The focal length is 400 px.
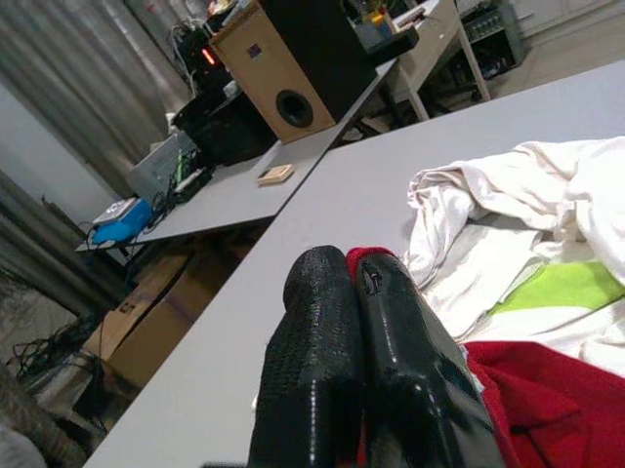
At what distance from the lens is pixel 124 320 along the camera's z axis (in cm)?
120.0

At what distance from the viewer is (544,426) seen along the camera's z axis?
0.222 meters

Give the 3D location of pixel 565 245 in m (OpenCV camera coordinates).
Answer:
(0.209, 0.007, 0.324)

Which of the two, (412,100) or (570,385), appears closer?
(570,385)

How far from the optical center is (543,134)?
47.1 centimetres

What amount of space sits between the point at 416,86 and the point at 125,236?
0.987m

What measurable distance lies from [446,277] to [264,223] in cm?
48.6

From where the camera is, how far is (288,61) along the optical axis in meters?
0.877

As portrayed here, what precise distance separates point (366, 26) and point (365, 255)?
1196mm

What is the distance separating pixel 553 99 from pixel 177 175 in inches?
43.28

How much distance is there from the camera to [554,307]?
29.3cm

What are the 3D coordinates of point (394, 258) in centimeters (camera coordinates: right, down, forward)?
(1.7, 0.5, 8.2)

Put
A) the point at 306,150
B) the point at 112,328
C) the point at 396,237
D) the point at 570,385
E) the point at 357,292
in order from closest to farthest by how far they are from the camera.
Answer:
the point at 357,292, the point at 570,385, the point at 396,237, the point at 306,150, the point at 112,328

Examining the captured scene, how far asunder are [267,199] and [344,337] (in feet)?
2.607

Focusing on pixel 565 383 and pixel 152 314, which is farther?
pixel 152 314

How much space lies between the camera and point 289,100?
95.8cm

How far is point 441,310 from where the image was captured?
0.347m

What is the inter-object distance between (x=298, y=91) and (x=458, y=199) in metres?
0.627

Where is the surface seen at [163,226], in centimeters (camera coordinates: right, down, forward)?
(-43.8, -2.9, 114.7)

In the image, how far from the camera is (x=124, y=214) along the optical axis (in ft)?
3.990

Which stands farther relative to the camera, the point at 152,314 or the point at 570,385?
the point at 152,314

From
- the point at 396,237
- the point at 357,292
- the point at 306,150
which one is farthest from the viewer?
the point at 306,150

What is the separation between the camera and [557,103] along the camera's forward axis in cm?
50.5
